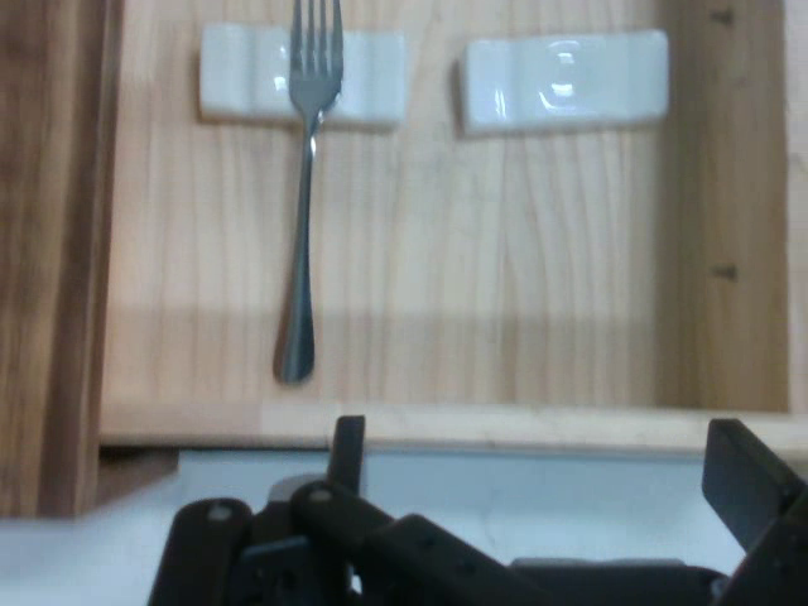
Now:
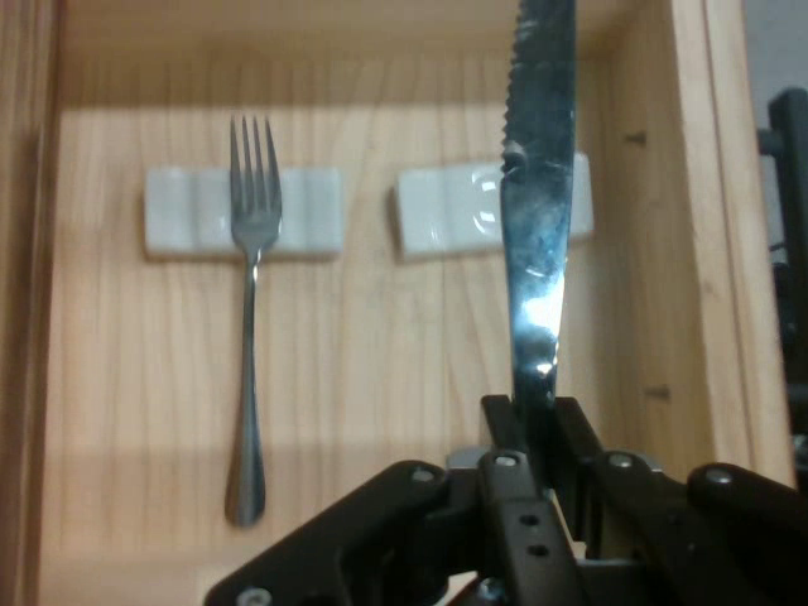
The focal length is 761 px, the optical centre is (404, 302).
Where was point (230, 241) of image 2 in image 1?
[287, 104]
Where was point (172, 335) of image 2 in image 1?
[225, 198]
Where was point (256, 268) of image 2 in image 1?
[314, 133]
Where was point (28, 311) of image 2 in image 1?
[96, 140]
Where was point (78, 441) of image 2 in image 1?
[129, 299]
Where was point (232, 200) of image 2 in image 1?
[293, 58]
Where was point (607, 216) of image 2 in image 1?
[679, 99]
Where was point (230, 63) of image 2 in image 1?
out of view
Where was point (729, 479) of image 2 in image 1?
on the gripper
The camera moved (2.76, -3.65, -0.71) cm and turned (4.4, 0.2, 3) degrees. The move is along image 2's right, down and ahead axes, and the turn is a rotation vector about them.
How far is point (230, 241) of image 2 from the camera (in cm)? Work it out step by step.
Same point in image 1: (287, 104)
Lens distortion: small
Corrected for the turn = (287, 104) rotated by (-4.4, -0.2, -3) degrees = (278, 171)
Disparity in y = 171 − 241 = -70 px
Pixels from centre = 171 − 302 = -131 px
Depth = (focal length × move down − pixels from centre × move ahead) ÷ disparity = (761 × (-3.65) − (-131) × (-0.71)) ÷ (-70) = (-2777.65 − 93.01) ÷ (-70) = -2870.66 ÷ (-70) = 41.0 cm
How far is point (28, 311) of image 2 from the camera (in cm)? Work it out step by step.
Same point in image 1: (96, 140)
Lens distortion: small
Corrected for the turn = (96, 140) rotated by (-4.4, -0.2, -3) degrees = (90, 216)
Disparity in y = 216 − 311 = -95 px
Pixels from centre = 216 − 302 = -86 px
Depth = (focal length × move down − pixels from centre × move ahead) ÷ disparity = (761 × (-3.65) − (-86) × (-0.71)) ÷ (-95) = (-2777.65 − 61.06) ÷ (-95) = -2838.71 ÷ (-95) = 29.9 cm
